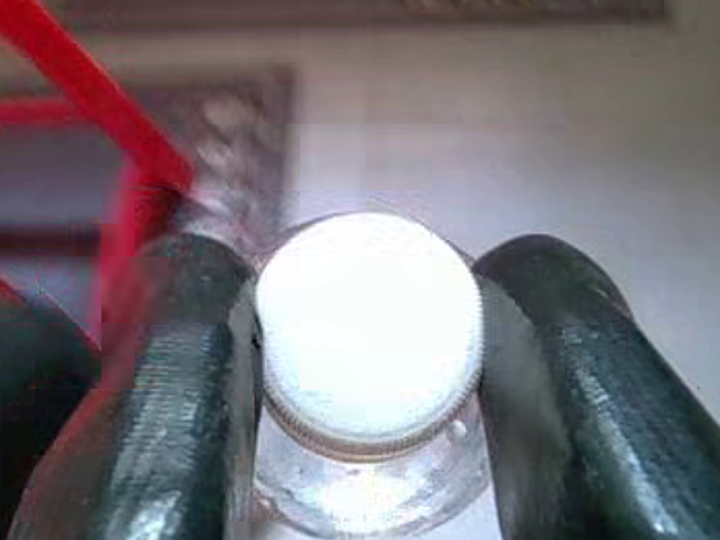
Out of the spot at pixel <476, 267> and the spot at pixel <67, 454>, the one further from the camera is the spot at pixel <476, 267>.
In camera coordinates, the spot at pixel <400, 425> has a depth of 0.09 m.
Looking through the camera, the spot at pixel <644, 116> is about 0.90 m away.
The camera's distance to the spot at pixel <375, 421> comes out to 0.09 m.
The range from the camera to the spot at pixel <325, 63> is 0.98 m.
The camera's distance to the spot at pixel <687, 27> comes out to 0.93 m.
